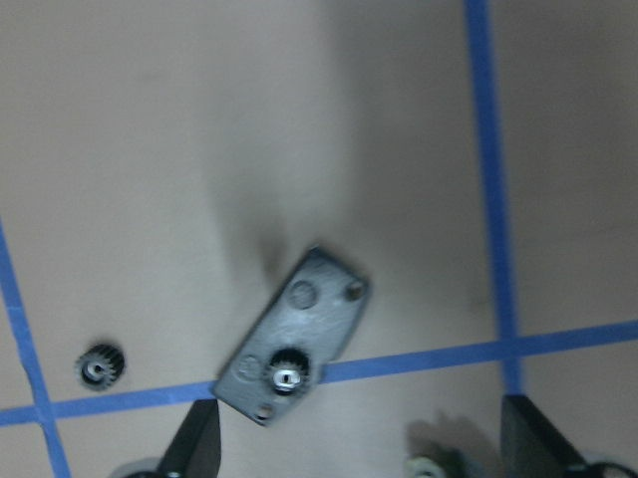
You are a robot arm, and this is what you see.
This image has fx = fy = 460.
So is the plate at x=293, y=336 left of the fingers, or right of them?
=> left
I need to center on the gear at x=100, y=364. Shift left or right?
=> left
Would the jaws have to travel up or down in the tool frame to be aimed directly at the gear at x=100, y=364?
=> down
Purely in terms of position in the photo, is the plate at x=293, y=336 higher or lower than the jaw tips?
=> higher
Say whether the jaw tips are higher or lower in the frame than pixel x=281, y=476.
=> higher
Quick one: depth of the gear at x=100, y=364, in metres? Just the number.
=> 0.255
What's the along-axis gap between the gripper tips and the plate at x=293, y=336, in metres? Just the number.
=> 0.082
